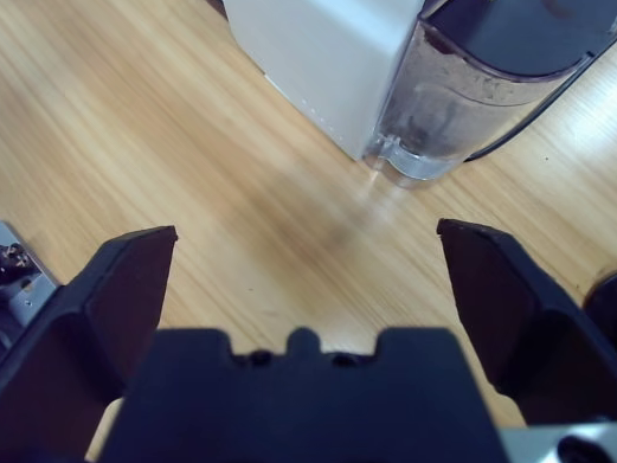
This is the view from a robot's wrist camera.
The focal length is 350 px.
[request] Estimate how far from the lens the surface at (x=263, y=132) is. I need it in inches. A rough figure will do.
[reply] 13in.
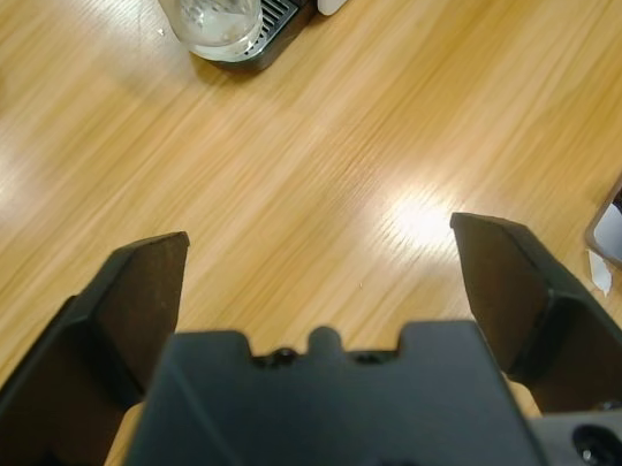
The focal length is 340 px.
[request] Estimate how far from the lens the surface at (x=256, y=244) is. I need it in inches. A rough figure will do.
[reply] 10in.
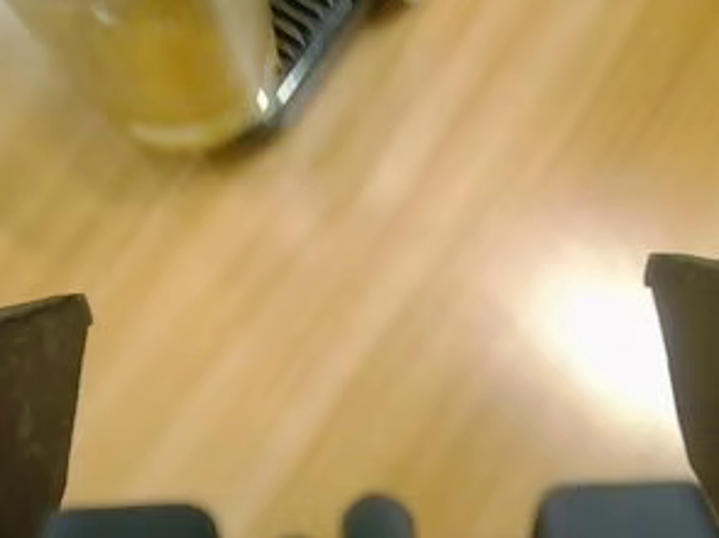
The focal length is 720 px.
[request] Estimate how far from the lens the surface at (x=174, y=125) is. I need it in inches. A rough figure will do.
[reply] 9in.
